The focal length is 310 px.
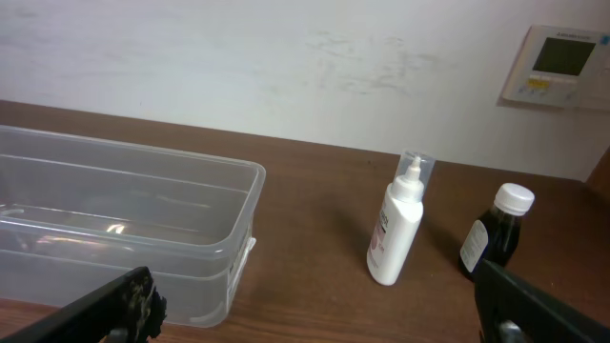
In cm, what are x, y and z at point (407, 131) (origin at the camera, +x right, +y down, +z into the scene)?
(20.5, -7.7, 60.2)

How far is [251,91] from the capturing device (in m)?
0.596

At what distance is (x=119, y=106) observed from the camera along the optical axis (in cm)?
62.7

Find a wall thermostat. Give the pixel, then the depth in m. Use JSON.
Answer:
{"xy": [562, 65], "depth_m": 0.516}

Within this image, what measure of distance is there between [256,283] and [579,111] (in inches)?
25.13

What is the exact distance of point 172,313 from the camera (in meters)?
0.255

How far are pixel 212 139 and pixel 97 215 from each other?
0.852ft

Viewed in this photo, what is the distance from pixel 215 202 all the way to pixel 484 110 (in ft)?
1.679

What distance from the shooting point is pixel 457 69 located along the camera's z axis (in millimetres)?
540

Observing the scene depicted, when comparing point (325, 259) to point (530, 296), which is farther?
point (325, 259)

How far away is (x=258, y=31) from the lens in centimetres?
54.6

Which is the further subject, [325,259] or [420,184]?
[325,259]

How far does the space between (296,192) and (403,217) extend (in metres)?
0.205

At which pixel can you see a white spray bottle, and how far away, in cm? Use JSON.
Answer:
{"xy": [396, 229], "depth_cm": 28.9}

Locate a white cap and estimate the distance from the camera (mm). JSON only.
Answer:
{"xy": [515, 198], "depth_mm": 298}

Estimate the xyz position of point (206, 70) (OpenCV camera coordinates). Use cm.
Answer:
(-18.1, -19.0, 58.2)

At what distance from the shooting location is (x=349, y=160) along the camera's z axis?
0.575 metres

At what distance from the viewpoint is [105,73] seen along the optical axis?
0.598 meters

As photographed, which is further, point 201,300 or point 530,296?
point 201,300

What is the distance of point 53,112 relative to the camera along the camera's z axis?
60.5 centimetres
